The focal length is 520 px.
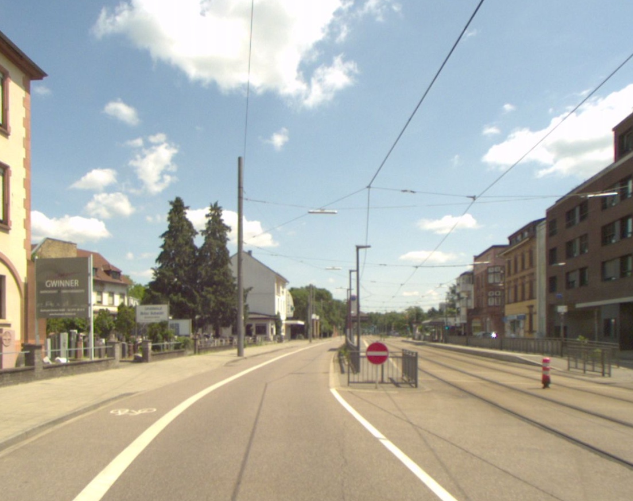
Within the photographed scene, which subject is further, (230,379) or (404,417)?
(230,379)

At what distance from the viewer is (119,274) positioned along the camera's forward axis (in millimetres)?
67738

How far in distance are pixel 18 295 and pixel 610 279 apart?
143 ft

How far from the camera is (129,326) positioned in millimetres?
28663

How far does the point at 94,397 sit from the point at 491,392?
10.4m

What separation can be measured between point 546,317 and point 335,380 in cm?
4939

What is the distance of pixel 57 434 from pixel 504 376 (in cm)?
1584

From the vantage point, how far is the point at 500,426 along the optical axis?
357 inches

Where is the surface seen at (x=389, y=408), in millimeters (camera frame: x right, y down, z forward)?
(1483, 3318, 10706)

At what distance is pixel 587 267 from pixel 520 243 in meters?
17.6

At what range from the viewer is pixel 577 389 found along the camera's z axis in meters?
15.0

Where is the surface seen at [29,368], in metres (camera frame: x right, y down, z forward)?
(-8.02, 3.24, 13.48)

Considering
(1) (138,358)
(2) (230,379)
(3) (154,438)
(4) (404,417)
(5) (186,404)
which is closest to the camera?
(3) (154,438)

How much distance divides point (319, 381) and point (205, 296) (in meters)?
42.1

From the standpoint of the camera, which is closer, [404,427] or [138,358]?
[404,427]

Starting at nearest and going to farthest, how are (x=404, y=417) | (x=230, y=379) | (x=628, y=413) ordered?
(x=404, y=417) → (x=628, y=413) → (x=230, y=379)

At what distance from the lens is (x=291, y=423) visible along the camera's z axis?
29.3 feet

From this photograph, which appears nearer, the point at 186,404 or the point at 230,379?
the point at 186,404

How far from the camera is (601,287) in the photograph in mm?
45557

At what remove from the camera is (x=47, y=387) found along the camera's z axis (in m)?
13.4

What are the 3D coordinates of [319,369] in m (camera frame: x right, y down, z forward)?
(0.04, 5.07, 21.77)

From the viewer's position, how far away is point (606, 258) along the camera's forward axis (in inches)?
1779

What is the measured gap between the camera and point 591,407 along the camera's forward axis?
1145 centimetres
